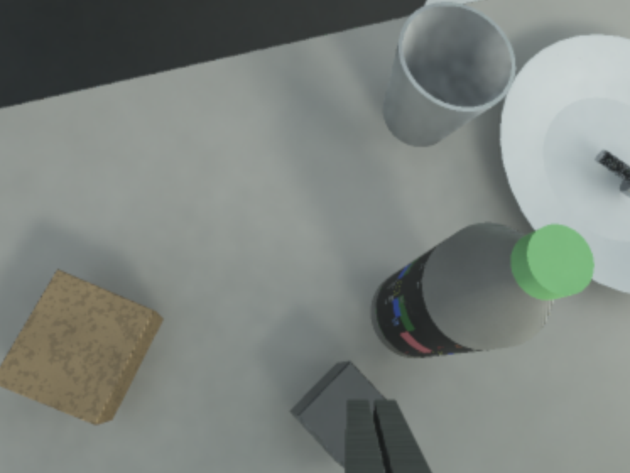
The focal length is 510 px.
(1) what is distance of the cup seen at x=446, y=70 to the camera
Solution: 40.9 cm.
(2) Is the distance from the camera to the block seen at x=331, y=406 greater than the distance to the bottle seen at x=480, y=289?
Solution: Yes.
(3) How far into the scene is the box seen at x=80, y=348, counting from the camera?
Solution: 29.7 cm.
